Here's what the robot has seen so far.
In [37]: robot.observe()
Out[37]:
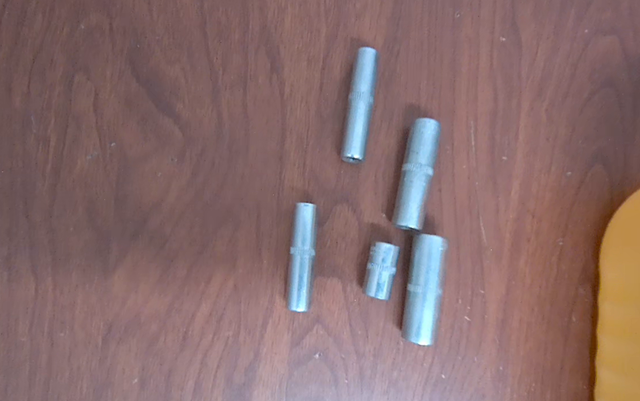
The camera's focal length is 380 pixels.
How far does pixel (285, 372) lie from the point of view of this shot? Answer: 18.0 centimetres
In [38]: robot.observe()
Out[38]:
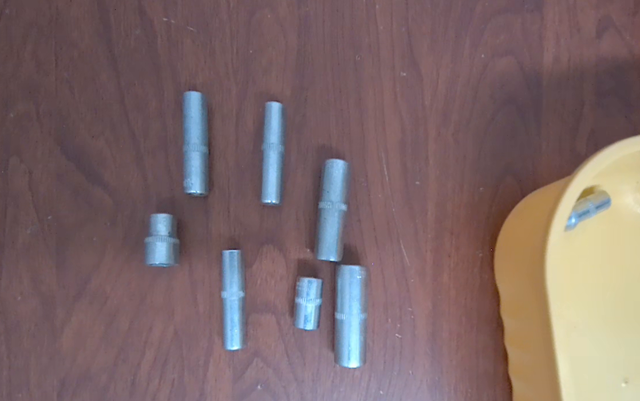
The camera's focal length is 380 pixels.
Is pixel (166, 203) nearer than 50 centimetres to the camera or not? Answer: yes
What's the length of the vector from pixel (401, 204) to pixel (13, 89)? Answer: 20.1 centimetres
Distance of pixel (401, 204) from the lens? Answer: 21.1 centimetres
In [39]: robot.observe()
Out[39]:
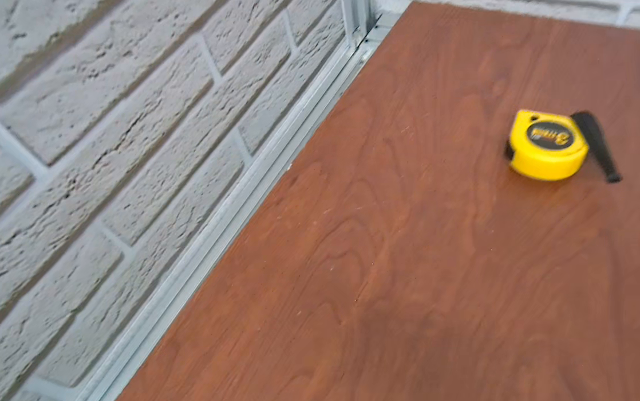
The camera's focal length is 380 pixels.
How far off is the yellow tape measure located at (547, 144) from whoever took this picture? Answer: 30.0 centimetres
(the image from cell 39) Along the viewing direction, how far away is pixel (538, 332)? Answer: 24.2 centimetres
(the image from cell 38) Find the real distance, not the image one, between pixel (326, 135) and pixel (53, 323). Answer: 16.3 centimetres
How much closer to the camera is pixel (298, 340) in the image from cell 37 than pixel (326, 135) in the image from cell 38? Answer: 3.1 centimetres
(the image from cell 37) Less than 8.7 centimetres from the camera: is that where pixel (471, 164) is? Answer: no
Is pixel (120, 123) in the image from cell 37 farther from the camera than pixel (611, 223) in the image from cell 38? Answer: no
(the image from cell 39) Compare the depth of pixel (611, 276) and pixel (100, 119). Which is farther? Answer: pixel (100, 119)
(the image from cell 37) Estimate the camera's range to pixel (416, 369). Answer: 18.5 centimetres
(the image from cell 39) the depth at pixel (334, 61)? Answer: 51.4 centimetres
